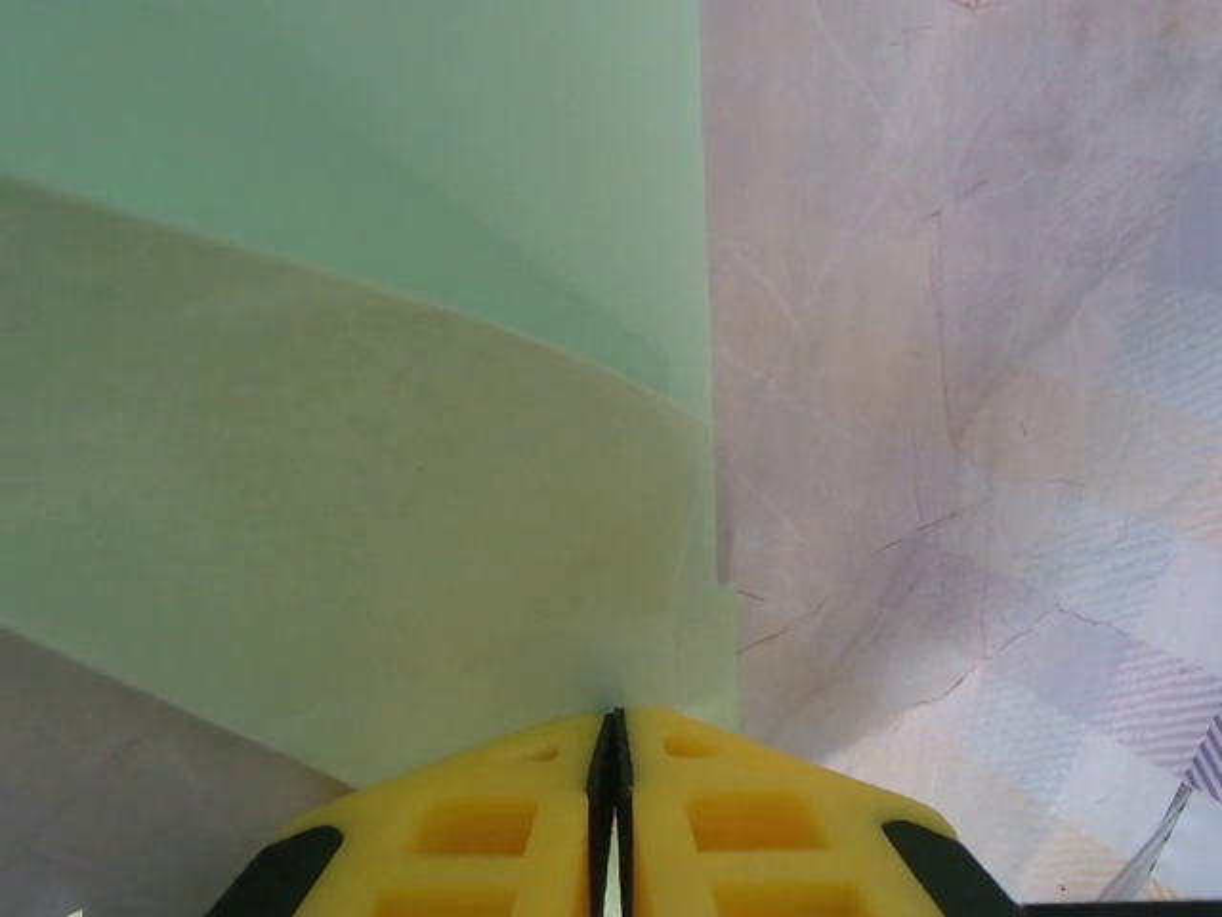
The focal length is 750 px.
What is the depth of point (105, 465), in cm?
5.0
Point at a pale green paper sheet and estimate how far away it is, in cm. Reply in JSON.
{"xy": [346, 516], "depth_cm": 6.2}
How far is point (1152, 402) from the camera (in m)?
0.179
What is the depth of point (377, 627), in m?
0.068
